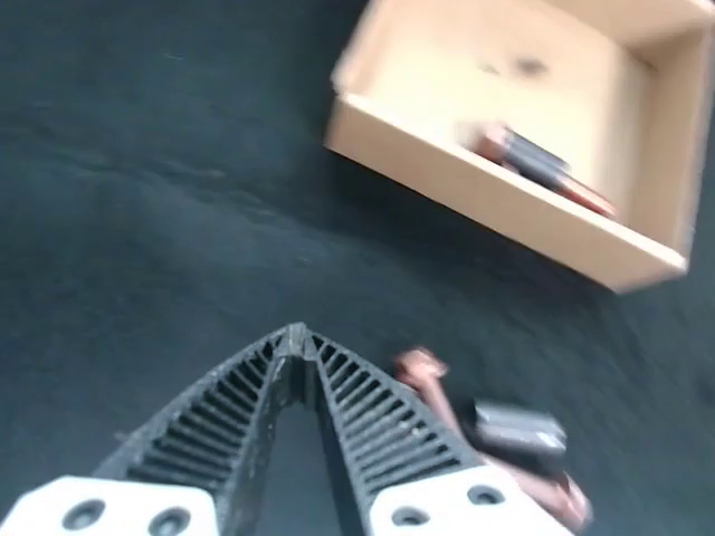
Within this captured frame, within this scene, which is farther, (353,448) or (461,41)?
(461,41)

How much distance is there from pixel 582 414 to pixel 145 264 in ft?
0.630

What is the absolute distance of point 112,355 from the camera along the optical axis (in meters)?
0.186

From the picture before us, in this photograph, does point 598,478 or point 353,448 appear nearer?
point 353,448

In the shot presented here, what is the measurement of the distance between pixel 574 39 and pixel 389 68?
0.113m

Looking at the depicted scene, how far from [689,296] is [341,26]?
21.6 centimetres

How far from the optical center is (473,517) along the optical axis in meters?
0.071

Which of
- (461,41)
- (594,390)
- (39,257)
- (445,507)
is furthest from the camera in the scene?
(461,41)

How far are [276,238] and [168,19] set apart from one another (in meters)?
0.115

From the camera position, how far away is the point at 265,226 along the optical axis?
21.2 centimetres

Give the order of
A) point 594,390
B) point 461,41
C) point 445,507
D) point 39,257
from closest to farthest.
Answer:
point 445,507 < point 39,257 < point 594,390 < point 461,41

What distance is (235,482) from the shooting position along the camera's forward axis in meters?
0.079

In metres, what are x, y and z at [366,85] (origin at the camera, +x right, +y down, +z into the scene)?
(0.005, -0.087, 0.239)

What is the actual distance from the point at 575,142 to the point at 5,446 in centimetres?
27.8

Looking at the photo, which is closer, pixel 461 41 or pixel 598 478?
pixel 598 478

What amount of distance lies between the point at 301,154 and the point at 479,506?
0.180 metres

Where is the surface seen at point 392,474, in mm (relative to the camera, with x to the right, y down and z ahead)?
(6, 32, 79)

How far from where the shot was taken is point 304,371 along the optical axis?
113mm

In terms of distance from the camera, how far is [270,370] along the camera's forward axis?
4.23 inches

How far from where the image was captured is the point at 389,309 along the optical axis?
213mm

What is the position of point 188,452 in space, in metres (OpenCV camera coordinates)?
(-0.027, 0.030, 0.082)

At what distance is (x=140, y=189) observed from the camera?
20.5 cm

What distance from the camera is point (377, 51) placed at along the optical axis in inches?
9.55
